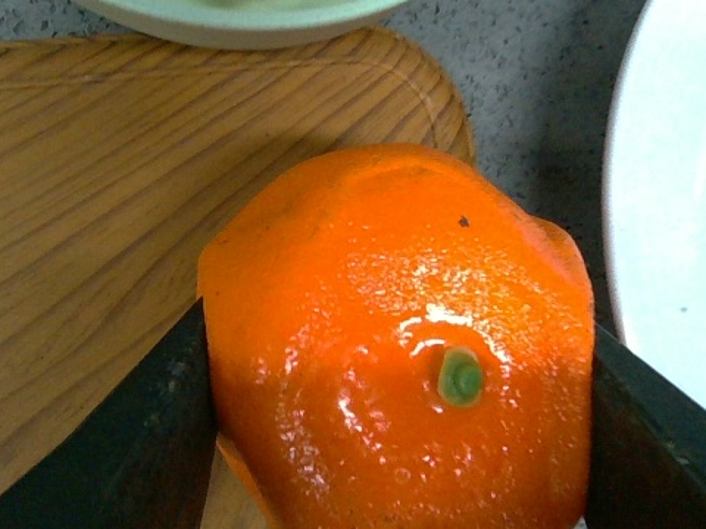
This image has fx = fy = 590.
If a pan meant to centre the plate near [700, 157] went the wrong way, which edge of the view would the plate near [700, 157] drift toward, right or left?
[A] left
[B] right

[B]

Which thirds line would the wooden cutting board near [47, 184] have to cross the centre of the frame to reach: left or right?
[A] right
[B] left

[A]

